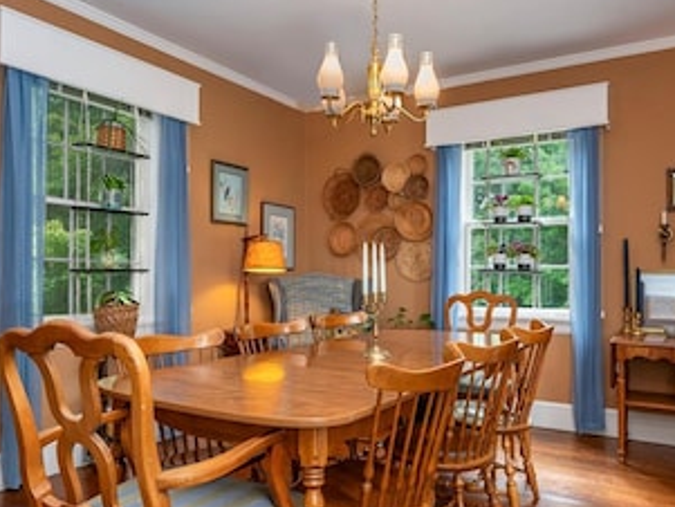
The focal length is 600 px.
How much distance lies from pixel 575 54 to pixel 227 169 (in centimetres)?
269

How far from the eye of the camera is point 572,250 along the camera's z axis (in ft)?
14.0

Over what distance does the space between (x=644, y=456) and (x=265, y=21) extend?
3592 millimetres

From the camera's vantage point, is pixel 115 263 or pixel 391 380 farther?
pixel 115 263

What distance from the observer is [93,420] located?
135 cm

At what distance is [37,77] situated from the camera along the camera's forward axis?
10.8ft

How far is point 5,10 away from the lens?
309cm

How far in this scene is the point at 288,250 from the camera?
5.34 meters

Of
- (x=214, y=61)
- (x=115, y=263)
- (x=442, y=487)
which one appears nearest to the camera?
(x=442, y=487)

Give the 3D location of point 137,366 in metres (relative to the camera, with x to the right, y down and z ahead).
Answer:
(-0.40, 0.23, 1.19)

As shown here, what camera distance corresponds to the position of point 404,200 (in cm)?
503

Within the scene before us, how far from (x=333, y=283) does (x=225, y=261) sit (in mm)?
884

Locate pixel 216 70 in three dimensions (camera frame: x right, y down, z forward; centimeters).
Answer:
(-92, -138, 462)

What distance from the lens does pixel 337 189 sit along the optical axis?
5.35 meters

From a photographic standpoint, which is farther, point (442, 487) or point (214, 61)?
point (214, 61)

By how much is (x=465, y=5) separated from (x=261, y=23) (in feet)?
4.14

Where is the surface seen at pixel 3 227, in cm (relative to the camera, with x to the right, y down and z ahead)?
(-173, -13, 313)

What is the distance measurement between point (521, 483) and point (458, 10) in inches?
108

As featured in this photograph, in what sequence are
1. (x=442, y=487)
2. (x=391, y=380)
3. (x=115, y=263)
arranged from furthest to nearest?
(x=115, y=263)
(x=442, y=487)
(x=391, y=380)

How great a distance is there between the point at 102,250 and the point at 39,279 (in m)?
0.56

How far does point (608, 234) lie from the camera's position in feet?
13.9

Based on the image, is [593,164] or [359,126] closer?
[593,164]

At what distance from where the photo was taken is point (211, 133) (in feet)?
15.0
